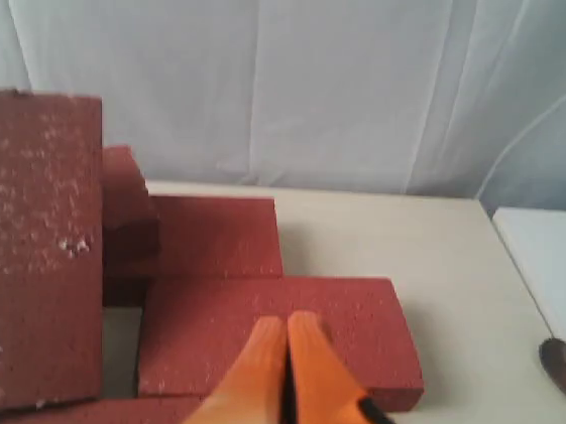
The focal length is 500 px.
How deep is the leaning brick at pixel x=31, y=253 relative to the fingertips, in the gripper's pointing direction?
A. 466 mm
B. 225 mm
B
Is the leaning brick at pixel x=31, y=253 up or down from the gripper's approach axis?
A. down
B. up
A
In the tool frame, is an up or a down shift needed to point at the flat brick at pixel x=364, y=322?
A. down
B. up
A
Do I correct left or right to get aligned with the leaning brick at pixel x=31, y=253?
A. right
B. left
B
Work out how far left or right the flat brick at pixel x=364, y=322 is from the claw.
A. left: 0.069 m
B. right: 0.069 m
B
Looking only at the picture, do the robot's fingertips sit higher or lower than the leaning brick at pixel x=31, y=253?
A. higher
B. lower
B
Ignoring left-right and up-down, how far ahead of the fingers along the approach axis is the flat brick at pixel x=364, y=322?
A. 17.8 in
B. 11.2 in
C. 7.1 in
B
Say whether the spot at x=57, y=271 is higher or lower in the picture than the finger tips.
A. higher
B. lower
A
